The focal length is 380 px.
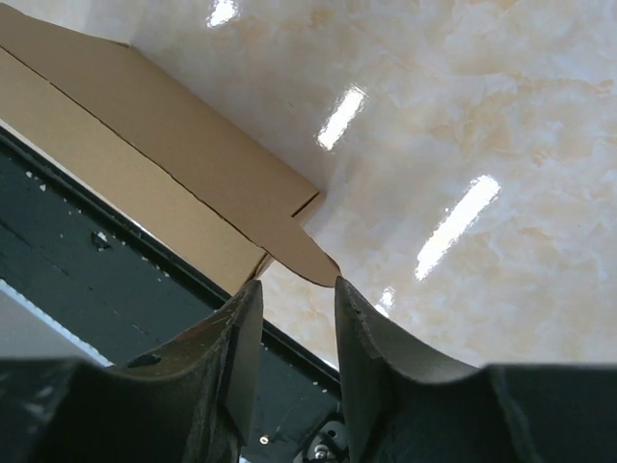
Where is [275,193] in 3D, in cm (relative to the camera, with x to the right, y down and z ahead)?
(-1.8, -2.3, 20.7)

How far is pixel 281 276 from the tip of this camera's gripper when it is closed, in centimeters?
15.0

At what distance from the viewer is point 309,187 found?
0.864 ft

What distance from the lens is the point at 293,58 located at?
0.252m

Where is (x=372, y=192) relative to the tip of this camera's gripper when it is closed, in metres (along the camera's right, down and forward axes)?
(0.048, -0.050, 0.115)

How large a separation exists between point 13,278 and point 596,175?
1.570 ft

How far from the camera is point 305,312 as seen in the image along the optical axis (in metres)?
0.302

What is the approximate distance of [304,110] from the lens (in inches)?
10.21

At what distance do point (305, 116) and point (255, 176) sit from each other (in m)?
0.072

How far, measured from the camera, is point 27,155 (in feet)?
1.058

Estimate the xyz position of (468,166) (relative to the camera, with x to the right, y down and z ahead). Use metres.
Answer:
(0.104, -0.045, 0.246)

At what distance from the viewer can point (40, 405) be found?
0.101ft

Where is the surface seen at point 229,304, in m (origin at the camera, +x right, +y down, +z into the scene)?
(-0.023, 0.021, 0.112)

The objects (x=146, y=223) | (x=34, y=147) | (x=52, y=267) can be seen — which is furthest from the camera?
(x=52, y=267)

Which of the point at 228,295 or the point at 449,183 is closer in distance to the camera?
the point at 449,183

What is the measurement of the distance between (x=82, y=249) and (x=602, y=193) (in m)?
0.396

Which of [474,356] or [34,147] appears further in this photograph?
[34,147]

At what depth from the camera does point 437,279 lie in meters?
0.271

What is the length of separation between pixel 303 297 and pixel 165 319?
0.418 feet

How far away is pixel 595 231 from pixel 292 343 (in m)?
0.230

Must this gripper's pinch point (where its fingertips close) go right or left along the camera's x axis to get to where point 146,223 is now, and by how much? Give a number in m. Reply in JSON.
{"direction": "left", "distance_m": 0.084}

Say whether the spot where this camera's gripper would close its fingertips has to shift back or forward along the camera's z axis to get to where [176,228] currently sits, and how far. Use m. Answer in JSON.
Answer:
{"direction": "forward", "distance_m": 0.051}

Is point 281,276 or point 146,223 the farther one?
point 281,276

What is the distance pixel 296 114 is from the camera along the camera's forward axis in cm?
26.1

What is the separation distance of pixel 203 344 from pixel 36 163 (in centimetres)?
33.2

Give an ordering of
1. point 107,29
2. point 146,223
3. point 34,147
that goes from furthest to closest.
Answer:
point 34,147 > point 107,29 > point 146,223

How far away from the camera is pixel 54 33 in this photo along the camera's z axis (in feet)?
0.651
